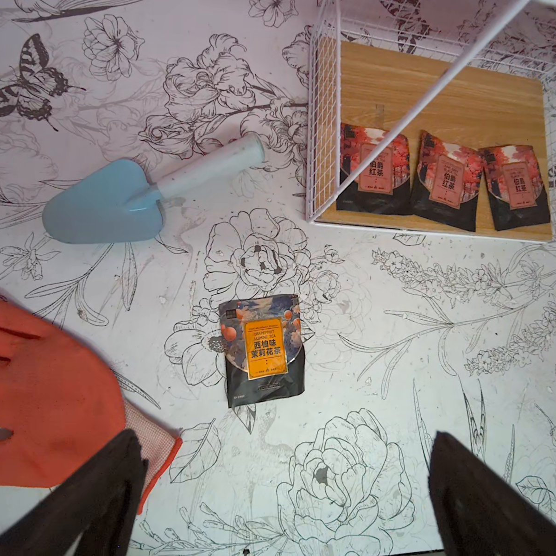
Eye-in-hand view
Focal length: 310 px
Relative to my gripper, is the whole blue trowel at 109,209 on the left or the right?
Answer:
left
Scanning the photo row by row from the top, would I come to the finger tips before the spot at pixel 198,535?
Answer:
yes
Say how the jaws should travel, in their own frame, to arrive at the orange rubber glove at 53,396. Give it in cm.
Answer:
19.2 left / 11.2 down / 12.3 forward
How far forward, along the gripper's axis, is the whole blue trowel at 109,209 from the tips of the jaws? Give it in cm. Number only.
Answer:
21.3
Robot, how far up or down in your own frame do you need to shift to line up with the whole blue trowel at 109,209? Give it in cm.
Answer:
0.9 up
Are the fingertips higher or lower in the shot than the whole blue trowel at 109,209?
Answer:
lower
